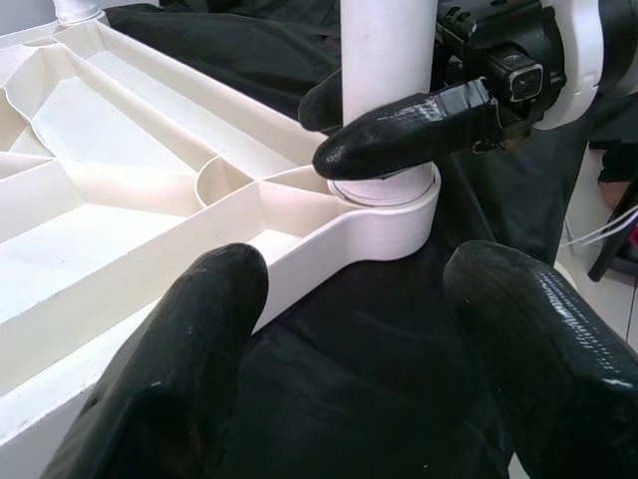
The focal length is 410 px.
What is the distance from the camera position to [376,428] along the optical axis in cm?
14.3

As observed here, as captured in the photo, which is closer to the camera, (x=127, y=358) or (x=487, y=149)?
(x=127, y=358)

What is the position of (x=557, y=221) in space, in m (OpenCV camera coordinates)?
(0.132, -0.008, 0.229)

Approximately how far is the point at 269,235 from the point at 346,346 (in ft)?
0.23

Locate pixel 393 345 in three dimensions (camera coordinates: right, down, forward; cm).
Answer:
(2.8, 4.5, 16.7)

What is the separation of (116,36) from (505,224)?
39.0 cm

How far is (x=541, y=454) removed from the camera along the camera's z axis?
0.06m

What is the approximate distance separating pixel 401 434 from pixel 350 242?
82 mm

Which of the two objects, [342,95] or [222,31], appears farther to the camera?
[222,31]

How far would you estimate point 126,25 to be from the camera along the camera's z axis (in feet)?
1.55

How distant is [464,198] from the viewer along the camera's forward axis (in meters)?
0.23

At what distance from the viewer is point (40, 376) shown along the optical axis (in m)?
0.16

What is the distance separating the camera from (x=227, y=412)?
6.7 cm

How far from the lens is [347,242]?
0.612ft

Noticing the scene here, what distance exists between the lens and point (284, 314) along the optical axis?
0.597 ft

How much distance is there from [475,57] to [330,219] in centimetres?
8.9

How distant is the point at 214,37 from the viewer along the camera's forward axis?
1.372 feet

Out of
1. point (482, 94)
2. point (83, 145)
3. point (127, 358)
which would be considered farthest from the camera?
point (83, 145)

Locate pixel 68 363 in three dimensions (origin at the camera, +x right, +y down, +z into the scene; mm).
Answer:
(-101, 51, 158)

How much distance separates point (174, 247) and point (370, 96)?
101mm

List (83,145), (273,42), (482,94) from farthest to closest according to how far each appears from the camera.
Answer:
(273,42) → (83,145) → (482,94)

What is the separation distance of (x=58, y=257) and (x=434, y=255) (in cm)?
18.7

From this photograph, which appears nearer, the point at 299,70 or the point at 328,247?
the point at 328,247
